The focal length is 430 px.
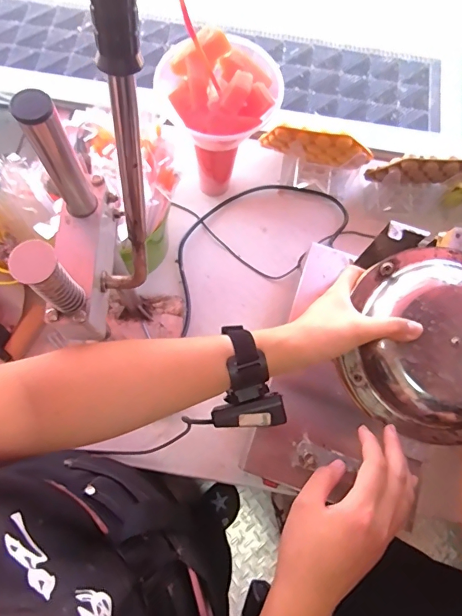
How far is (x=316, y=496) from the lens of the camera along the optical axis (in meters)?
0.36

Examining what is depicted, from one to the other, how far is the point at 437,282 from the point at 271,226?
373 millimetres

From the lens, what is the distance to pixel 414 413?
16.60 inches

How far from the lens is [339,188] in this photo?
2.526 feet

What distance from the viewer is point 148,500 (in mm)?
454

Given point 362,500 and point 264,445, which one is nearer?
point 362,500

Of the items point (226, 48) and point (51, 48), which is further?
point (51, 48)

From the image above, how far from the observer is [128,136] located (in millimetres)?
260

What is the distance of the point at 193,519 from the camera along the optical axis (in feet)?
4.19

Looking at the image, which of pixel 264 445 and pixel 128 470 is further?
pixel 264 445

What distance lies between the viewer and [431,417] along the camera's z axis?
42.0 cm

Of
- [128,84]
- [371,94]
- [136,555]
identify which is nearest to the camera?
[128,84]

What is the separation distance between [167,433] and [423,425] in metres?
0.36

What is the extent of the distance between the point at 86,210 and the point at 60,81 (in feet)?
2.10

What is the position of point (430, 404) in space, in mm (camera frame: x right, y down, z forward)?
(187, 90, 410)

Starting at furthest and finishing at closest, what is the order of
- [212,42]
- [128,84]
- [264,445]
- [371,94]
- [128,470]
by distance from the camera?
[371,94] → [264,445] → [128,470] → [212,42] → [128,84]

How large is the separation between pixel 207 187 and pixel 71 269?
43.3cm

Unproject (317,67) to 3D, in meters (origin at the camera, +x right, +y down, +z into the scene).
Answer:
(0.423, -1.174, 2.088)

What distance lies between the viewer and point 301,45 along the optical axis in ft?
7.01

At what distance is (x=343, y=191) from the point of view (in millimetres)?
773

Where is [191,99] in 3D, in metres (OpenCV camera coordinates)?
(-0.051, -0.267, 0.545)

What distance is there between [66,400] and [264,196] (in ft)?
1.76

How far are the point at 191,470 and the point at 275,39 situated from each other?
2173 mm
